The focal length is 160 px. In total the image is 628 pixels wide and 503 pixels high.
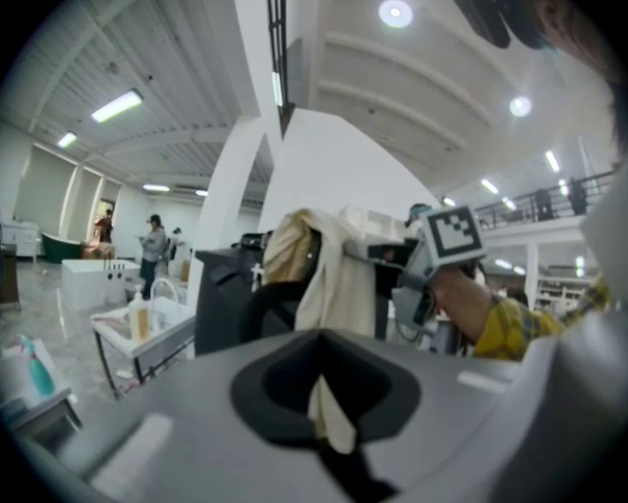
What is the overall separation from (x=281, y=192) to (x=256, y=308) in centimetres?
217.6

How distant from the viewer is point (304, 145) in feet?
7.27

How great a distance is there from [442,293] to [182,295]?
1.94 m

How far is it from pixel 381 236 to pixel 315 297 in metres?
2.23

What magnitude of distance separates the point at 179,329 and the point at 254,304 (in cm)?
109.9

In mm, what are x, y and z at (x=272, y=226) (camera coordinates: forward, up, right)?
(2109, 338, -567)

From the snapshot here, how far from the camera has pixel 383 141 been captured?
4764 mm

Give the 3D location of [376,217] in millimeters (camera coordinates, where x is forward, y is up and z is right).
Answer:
(2146, 491, 894)

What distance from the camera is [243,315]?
8.25 inches

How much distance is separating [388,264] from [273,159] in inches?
92.67

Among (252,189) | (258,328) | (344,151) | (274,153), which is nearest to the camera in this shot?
(258,328)

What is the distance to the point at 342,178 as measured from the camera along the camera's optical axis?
7.393ft

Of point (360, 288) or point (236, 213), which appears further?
point (236, 213)

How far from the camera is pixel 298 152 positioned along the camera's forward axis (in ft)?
7.23

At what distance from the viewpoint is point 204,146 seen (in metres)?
2.00

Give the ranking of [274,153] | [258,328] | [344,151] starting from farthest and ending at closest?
[344,151], [274,153], [258,328]

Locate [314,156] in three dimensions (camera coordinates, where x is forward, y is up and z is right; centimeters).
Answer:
(222.4, 149.0, 0.4)

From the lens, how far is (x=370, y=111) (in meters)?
3.61

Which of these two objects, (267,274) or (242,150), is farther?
(242,150)

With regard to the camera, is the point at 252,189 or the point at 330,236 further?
the point at 252,189

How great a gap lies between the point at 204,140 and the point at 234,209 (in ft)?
4.58

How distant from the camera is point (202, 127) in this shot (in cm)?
158.1

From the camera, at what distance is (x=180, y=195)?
3785mm
